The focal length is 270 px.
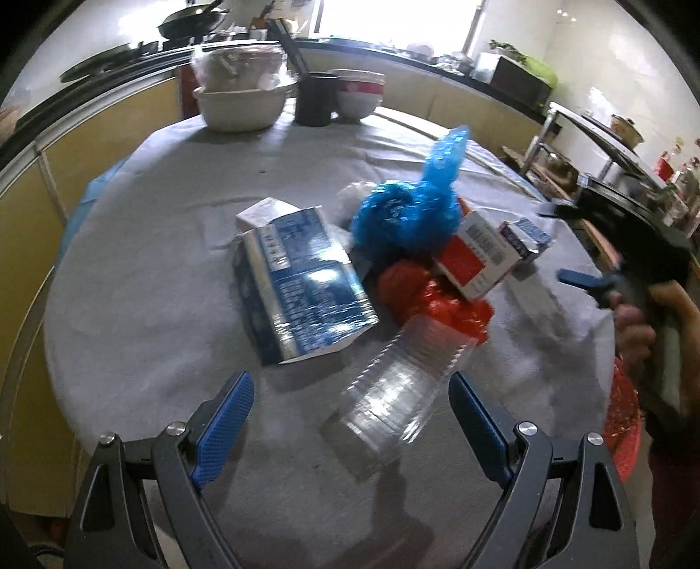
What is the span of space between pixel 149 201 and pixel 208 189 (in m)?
0.074

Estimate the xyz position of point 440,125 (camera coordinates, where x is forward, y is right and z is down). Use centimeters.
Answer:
(125.6, 53.0, -101.3)

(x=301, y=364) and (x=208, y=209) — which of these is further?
(x=208, y=209)

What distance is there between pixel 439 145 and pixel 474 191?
11.83 inches

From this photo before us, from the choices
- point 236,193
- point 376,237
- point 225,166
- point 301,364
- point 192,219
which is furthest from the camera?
point 225,166

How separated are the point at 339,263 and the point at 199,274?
11.6 centimetres

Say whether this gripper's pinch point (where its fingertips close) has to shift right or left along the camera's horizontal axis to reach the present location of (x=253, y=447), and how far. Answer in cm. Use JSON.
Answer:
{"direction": "left", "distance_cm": 5.5}

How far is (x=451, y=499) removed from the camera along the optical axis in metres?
0.128

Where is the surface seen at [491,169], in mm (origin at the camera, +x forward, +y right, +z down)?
(471, 305, -281)

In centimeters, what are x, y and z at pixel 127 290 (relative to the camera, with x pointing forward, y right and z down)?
(16.6, -18.4, -0.8)

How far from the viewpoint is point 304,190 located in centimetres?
27.8

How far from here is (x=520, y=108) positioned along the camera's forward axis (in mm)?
1084

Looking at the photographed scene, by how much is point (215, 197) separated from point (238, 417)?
0.240 m

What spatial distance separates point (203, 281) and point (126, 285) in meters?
0.076

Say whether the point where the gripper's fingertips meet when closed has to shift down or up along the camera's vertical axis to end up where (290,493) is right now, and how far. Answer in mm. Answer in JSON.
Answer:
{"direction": "down", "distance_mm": 73}

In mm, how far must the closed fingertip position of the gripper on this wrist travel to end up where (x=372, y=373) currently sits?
12

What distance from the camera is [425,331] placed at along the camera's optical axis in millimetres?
147

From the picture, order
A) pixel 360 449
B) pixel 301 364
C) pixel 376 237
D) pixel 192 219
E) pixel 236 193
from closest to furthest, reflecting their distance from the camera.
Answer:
pixel 360 449
pixel 301 364
pixel 376 237
pixel 192 219
pixel 236 193

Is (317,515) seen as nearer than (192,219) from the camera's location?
Yes

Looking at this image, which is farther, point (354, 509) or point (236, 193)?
point (236, 193)

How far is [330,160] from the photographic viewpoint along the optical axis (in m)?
0.331

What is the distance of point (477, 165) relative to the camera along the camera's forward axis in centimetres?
46.2

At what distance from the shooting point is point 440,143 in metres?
0.123

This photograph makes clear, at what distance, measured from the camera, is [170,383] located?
13.9 centimetres

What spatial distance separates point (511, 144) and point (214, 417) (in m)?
1.875

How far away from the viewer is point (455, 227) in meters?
0.157

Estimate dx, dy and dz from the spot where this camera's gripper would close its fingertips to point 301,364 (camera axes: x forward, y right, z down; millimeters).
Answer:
(37, -30, 7)
